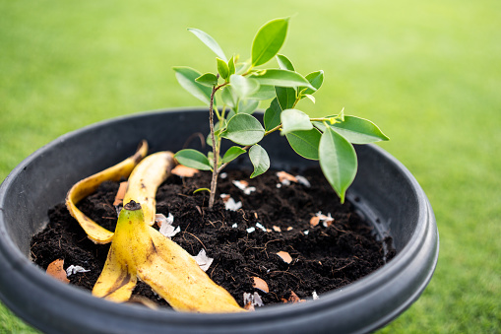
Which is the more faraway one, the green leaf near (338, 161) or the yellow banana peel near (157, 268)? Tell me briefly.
The yellow banana peel lies farther out.
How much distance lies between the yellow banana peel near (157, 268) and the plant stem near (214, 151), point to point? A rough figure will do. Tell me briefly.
13cm
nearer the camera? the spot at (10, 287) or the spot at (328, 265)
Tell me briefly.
The spot at (10, 287), by the look of it.
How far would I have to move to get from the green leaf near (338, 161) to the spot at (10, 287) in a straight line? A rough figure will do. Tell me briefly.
It comes to 27cm.
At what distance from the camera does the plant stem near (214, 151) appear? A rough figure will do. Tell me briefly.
Close to 59cm.
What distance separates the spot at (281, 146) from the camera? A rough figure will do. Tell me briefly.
It's 78cm away.
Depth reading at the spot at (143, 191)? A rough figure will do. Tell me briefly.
Estimated at 66cm.
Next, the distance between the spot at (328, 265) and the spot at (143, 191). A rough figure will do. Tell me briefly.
Around 22cm.
